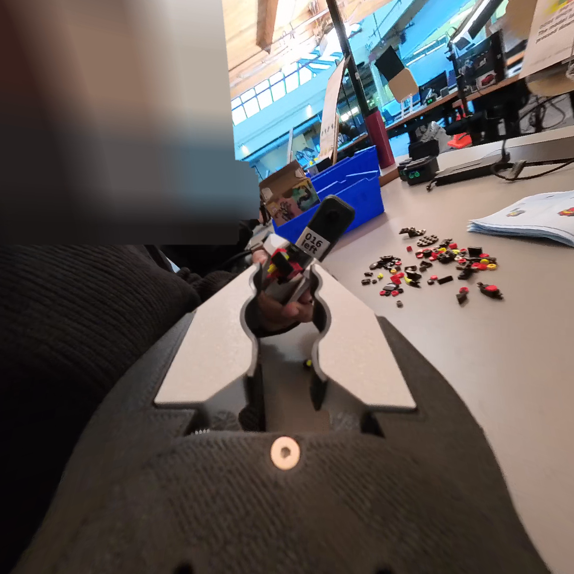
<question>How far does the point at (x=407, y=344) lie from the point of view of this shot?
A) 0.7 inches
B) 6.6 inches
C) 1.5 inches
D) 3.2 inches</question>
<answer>D</answer>
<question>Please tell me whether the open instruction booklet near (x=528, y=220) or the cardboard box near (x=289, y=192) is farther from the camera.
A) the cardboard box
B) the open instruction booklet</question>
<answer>A</answer>
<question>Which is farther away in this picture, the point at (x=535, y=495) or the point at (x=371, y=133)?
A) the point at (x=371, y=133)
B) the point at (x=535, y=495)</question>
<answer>A</answer>
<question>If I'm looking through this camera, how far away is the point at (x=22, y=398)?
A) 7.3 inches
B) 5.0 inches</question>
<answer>B</answer>
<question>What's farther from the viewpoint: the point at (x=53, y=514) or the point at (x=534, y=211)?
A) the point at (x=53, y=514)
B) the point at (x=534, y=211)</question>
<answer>B</answer>
